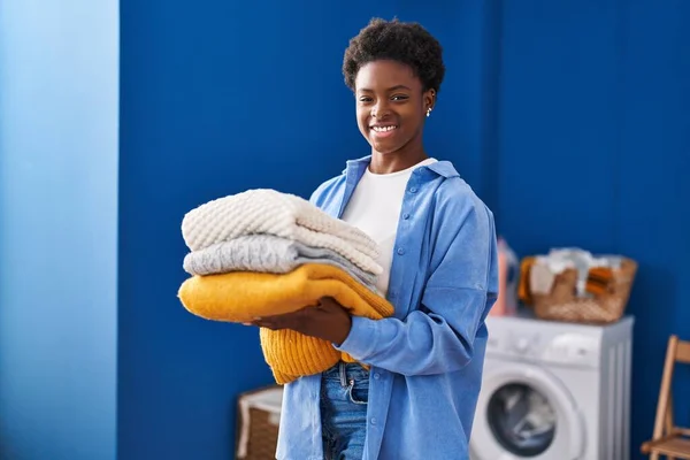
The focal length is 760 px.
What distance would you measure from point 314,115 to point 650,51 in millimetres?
1337

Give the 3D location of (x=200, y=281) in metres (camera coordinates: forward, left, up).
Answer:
(1.07, 0.20, -0.07)

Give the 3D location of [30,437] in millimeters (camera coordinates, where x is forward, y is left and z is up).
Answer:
(2396, 992, -655)

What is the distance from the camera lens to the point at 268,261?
1002mm

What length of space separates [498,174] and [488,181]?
0.20 feet

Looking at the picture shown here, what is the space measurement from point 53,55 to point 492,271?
1674mm

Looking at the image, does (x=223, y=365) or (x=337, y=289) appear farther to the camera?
(x=223, y=365)

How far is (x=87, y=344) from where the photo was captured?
2.25 m

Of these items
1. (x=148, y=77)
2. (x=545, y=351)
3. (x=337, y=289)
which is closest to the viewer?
(x=337, y=289)

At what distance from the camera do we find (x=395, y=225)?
1225 millimetres

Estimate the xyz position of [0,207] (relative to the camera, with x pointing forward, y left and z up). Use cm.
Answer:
(248, 112, 7)

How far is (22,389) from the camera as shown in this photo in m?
2.42

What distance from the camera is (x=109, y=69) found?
2.19 meters

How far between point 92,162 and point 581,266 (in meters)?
1.73

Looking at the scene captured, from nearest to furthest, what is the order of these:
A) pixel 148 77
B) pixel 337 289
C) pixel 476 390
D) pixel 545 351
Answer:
pixel 337 289
pixel 476 390
pixel 148 77
pixel 545 351

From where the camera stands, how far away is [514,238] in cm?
336

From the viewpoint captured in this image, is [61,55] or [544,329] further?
[544,329]

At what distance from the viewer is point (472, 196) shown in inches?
46.6

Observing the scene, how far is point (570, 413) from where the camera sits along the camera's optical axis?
8.68ft

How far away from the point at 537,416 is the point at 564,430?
13 centimetres

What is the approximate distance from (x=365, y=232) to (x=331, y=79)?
1.84 meters

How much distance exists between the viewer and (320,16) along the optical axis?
2910mm
